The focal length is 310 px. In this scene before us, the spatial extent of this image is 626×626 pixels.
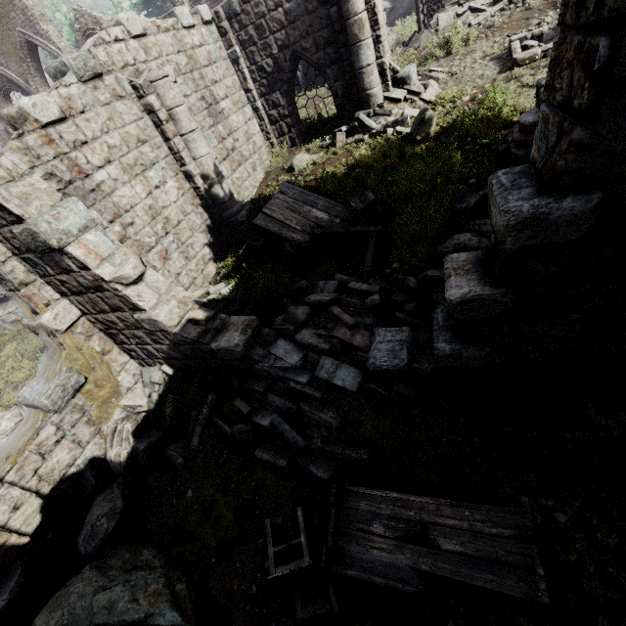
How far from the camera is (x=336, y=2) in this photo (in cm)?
912

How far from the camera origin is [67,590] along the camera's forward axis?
4.71 meters

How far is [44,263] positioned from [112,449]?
357cm

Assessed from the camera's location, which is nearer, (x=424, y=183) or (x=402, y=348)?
(x=402, y=348)

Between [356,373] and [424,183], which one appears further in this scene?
[424,183]

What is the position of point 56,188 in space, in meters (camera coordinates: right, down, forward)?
(-4.87, -2.37, 5.94)

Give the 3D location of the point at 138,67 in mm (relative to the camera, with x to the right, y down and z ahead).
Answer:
(-4273, -6020, 7660)

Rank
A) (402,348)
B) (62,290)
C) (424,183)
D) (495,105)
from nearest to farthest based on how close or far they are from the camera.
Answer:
(402,348) < (62,290) < (424,183) < (495,105)

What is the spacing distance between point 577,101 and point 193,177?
875 cm

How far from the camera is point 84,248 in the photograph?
5.04m

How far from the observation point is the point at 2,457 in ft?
17.5

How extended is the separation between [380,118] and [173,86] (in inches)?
247

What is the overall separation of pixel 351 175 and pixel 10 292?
340 inches

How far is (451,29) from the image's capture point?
12297 mm

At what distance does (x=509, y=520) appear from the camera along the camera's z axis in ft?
11.1

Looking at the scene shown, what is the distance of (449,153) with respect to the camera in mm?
7590

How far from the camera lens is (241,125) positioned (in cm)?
1123

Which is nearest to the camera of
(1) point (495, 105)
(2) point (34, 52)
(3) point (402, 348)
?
(3) point (402, 348)

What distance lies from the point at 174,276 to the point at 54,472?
15.7ft

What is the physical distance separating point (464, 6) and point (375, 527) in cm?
1791

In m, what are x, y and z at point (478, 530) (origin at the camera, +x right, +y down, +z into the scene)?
(1.82, 2.39, 3.44)

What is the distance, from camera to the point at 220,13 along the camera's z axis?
10.0 meters

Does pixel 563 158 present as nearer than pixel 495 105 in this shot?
Yes
